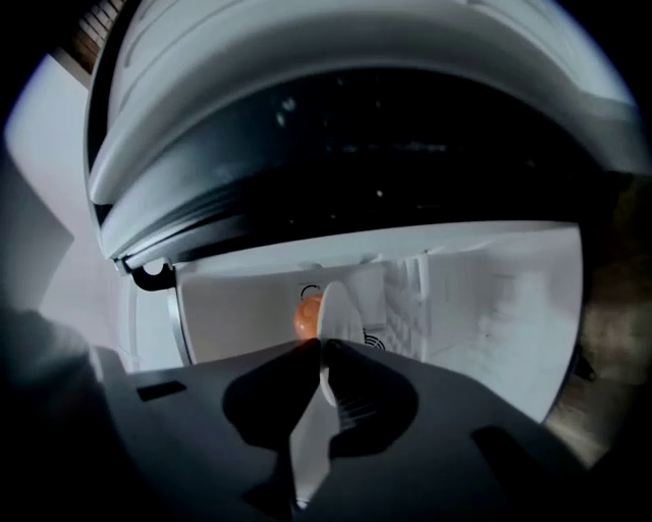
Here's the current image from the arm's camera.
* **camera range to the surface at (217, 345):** 0.148 meters
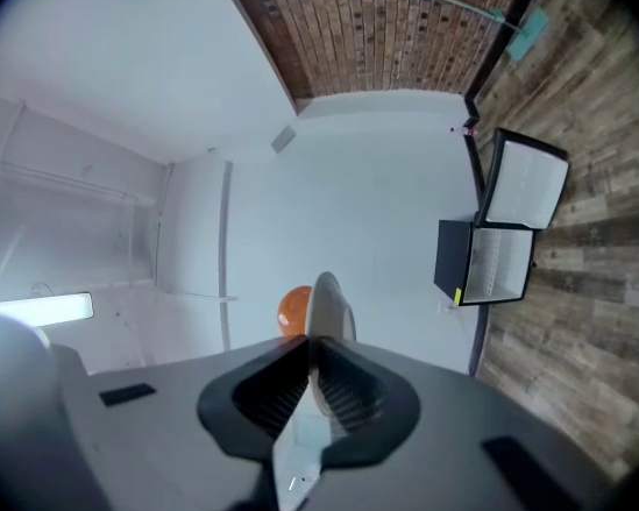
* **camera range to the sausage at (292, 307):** 0.128 meters
